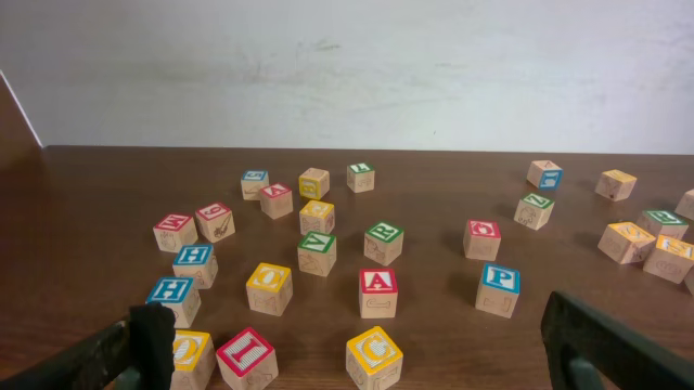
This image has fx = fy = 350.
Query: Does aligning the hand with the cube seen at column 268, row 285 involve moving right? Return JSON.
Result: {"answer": false}
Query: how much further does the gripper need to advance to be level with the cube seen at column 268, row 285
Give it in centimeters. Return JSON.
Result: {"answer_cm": 16.2}
